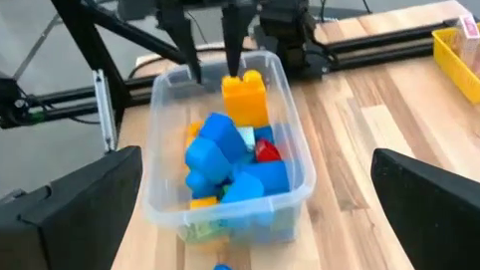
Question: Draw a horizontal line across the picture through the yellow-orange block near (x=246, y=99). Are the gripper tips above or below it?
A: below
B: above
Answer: A

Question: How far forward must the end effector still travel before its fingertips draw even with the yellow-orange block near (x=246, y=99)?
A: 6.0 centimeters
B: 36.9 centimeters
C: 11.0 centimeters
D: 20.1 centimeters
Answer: B

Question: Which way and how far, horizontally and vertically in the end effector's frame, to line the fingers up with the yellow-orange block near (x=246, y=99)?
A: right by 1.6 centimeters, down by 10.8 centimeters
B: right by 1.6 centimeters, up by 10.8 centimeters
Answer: A

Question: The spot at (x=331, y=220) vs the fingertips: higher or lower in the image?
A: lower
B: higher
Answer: A

